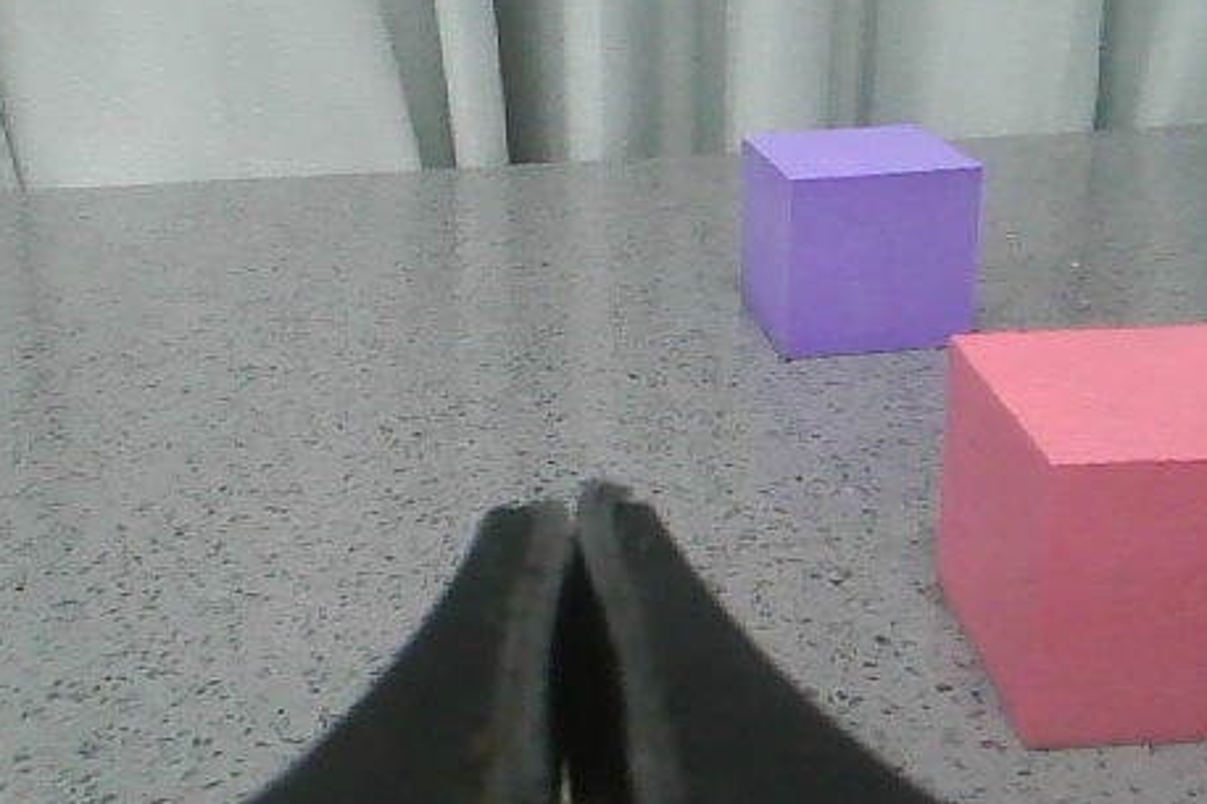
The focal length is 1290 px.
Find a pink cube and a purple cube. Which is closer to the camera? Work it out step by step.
Pink cube: at (1163, 517), depth ≈ 22.3 cm
Purple cube: at (860, 230), depth ≈ 39.9 cm
Compare the depths: 22.3 < 39.9
Closer: pink cube
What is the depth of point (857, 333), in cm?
41.1
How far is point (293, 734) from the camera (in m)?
0.250
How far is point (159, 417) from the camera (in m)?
0.390
